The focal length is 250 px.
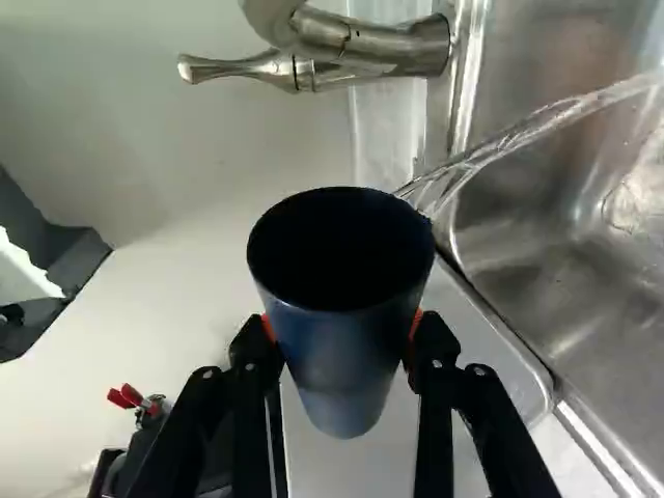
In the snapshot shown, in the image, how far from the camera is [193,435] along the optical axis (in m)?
0.097

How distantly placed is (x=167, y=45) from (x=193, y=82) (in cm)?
13.7

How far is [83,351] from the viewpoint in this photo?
52.0 centimetres

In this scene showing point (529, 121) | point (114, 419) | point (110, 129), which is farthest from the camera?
point (114, 419)

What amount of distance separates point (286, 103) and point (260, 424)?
390 mm

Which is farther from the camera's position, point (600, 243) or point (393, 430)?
point (393, 430)

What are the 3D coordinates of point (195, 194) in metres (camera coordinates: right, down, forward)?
(-0.232, -0.103, 0.395)

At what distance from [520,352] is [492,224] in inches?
7.43

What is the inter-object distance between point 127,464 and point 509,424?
644mm

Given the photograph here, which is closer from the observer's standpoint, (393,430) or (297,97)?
(297,97)

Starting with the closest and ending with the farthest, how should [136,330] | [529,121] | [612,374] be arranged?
[612,374] < [529,121] < [136,330]

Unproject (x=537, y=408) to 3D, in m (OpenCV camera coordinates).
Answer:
(0.188, 0.143, 0.233)

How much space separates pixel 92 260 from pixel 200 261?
0.148m

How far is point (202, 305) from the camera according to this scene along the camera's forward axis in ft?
1.730

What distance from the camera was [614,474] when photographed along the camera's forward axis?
0.668 feet

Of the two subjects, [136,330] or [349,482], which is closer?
[349,482]

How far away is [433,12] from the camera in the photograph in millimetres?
255

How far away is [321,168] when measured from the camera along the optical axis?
422 millimetres

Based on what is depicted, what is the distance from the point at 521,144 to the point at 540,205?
0.360ft

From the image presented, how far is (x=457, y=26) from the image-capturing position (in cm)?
23.7

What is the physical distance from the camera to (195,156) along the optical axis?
364mm

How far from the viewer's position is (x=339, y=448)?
39.3 centimetres

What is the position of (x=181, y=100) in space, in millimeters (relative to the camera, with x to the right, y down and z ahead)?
(-211, -209, 323)
